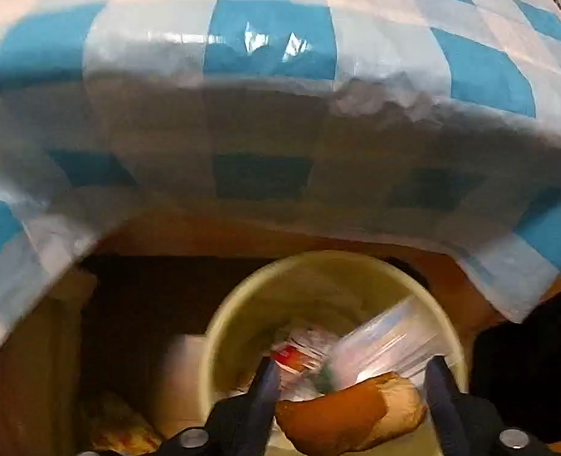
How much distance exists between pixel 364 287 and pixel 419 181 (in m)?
0.142

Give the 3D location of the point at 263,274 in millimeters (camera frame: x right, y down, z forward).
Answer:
(-13, 35, 287)

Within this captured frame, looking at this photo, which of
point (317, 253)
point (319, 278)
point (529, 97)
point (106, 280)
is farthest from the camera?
point (106, 280)

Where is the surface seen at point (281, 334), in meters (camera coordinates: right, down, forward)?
(-0.001, 0.131, 0.453)

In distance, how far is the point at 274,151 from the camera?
20.0 cm

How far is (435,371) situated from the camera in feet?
0.326

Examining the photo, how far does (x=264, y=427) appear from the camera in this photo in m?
0.091

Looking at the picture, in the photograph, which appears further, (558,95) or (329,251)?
(329,251)

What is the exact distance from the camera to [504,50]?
191 millimetres

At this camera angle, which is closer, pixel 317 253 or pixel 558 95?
pixel 558 95

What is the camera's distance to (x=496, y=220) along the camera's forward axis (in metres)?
0.260

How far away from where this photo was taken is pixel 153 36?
14.4 centimetres

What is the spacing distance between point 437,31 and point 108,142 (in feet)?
0.630

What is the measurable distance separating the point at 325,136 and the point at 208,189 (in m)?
0.086

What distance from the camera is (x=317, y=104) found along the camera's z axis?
166mm

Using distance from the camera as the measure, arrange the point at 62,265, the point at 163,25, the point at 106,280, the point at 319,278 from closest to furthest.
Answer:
1. the point at 163,25
2. the point at 62,265
3. the point at 319,278
4. the point at 106,280

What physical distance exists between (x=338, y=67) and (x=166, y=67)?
0.246ft

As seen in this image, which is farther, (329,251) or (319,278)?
(319,278)

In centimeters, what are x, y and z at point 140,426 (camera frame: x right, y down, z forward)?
(-18.4, 23.3, 39.4)

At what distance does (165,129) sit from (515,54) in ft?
0.713

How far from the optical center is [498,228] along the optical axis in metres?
0.263

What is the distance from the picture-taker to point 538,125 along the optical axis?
16.9 centimetres

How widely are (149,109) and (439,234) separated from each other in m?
0.234
